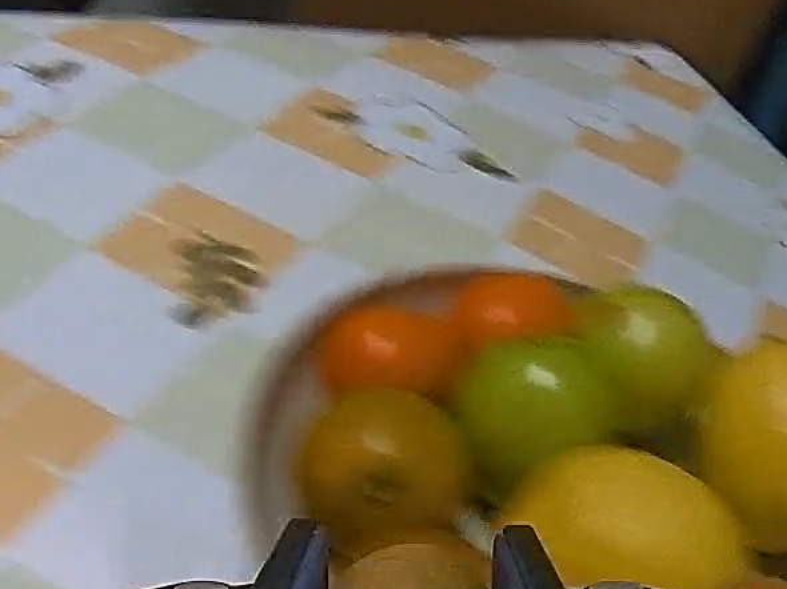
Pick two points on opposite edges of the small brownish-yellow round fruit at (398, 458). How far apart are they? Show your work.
Physical size: about 4.0 cm
Endpoints: (300, 488), (462, 439)
Size in the image = sqrt((462 - 300)^2 + (488 - 439)^2) = 169 px
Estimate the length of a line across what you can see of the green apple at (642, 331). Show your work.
Physical size: about 4.2 cm
Endpoints: (622, 287), (681, 414)
Size in the image = sqrt((681 - 622)^2 + (414 - 287)^2) = 140 px
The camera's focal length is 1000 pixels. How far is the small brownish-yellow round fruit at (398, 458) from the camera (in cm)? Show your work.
Depth = focal length * physical size / size in the image = 1000 * 4.0 / 169 = 23.7 cm
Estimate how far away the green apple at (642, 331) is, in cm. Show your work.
Depth = focal length * physical size / size in the image = 1000 * 4.2 / 140 = 30.0 cm
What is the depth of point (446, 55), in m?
0.515
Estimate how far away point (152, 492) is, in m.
0.252
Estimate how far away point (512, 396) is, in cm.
25.2
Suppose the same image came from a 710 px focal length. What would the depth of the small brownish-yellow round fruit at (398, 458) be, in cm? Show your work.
Depth = focal length * physical size / size in the image = 710 * 4.0 / 169 = 16.8 cm
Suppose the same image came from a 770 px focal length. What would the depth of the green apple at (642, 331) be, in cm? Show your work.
Depth = focal length * physical size / size in the image = 770 * 4.2 / 140 = 23.1 cm
